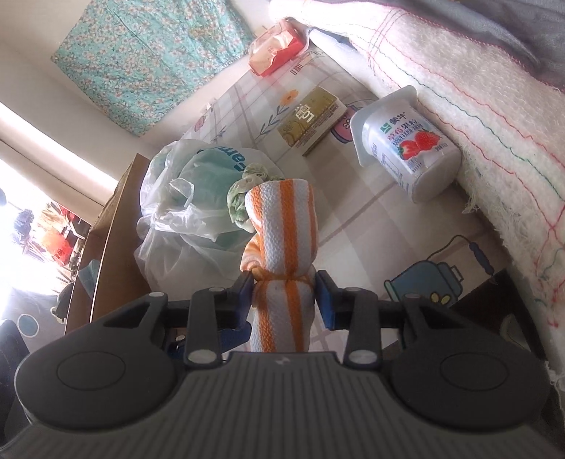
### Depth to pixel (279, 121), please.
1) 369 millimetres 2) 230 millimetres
1

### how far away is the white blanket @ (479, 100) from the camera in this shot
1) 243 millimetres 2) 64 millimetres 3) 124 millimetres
3

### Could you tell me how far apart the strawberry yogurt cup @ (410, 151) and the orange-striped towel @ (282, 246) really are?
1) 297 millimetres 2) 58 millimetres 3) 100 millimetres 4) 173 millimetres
3

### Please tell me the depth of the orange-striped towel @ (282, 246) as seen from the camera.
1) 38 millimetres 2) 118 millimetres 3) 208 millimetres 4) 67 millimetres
2

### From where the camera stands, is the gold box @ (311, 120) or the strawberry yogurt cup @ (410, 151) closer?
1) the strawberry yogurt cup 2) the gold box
1

